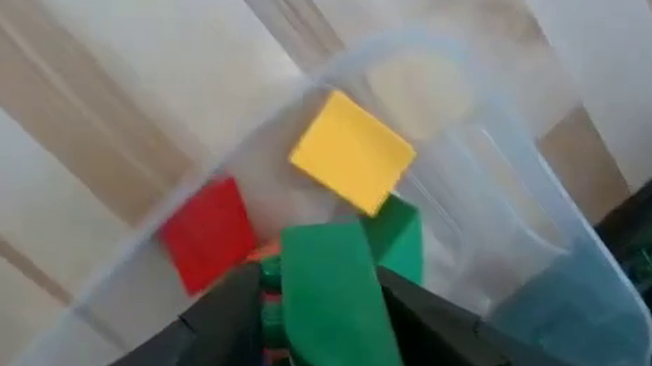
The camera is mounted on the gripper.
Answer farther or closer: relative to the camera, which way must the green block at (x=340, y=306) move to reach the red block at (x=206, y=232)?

farther

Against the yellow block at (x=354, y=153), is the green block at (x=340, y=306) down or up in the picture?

down

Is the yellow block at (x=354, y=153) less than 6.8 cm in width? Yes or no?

yes

